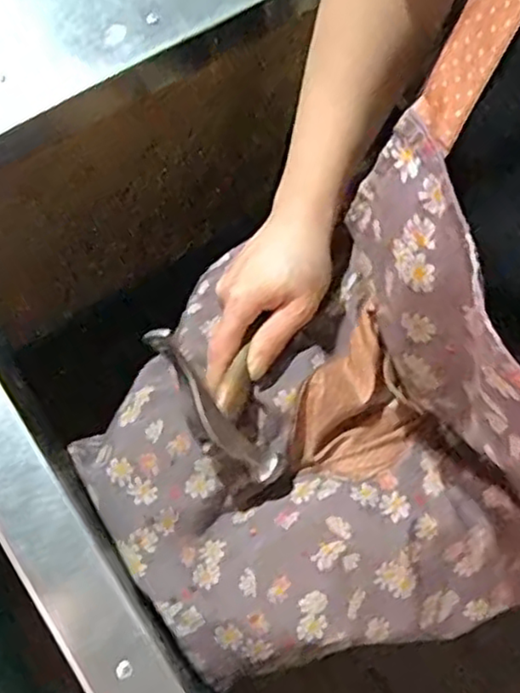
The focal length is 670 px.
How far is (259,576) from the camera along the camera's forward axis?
0.457m

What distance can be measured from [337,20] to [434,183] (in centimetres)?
21.3

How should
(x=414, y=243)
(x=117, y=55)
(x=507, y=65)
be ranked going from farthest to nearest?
(x=117, y=55) > (x=414, y=243) > (x=507, y=65)

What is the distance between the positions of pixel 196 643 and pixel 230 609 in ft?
0.110

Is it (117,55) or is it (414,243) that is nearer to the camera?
(414,243)

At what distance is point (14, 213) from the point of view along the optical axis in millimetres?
519

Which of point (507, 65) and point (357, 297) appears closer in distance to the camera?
point (507, 65)

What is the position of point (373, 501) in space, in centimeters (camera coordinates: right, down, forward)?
(7.9, 11.1, 48.1)

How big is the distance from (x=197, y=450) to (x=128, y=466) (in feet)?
0.170

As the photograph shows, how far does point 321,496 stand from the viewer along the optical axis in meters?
0.490

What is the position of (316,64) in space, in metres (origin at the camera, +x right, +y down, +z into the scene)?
(0.037, -0.194, 0.473)

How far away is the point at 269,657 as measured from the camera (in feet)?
1.507

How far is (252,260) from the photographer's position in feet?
1.542

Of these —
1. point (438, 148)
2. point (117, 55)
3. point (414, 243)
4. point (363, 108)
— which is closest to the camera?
point (438, 148)

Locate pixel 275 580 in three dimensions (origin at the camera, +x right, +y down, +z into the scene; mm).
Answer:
(9, 161, 457)

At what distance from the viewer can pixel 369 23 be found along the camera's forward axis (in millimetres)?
451

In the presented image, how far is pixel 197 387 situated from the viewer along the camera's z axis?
0.437 metres

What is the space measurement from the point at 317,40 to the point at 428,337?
9.07 inches

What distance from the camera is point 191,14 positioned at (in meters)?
0.521

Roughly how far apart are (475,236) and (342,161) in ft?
0.630

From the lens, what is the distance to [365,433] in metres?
0.508

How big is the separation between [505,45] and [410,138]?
61 mm

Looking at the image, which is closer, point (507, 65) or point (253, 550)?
point (507, 65)
